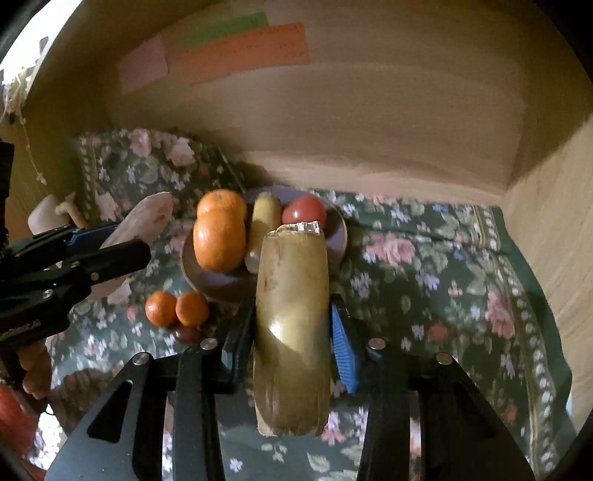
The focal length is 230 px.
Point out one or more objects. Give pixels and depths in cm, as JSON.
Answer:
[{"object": "floral cloth", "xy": [445, 281], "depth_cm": 20.4}, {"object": "dark plate", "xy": [208, 281], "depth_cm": 22.7}, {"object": "red tomato", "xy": [305, 212], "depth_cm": 23.9}, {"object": "dark red fruit", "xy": [187, 334], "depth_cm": 18.2}]

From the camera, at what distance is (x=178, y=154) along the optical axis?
29.5 centimetres

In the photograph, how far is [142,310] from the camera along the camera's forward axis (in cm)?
21.6

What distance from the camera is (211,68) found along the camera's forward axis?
0.831 feet

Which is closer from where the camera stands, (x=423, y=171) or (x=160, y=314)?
(x=160, y=314)

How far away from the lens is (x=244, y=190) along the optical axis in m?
0.335

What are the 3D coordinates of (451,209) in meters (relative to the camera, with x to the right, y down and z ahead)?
(0.233, -0.052, 0.270)

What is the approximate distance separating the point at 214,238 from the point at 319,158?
0.204 meters

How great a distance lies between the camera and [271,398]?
0.277ft

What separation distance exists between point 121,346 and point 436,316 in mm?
322

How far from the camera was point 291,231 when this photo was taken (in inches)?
4.54

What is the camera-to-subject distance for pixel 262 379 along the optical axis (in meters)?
0.090

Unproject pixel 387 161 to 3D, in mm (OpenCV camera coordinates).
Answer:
(137, -119, 289)

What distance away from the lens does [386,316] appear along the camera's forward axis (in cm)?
19.1

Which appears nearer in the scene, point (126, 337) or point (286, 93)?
point (126, 337)

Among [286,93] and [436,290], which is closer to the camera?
[436,290]

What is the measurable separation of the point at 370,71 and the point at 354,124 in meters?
0.080

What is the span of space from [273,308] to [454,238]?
0.855 feet
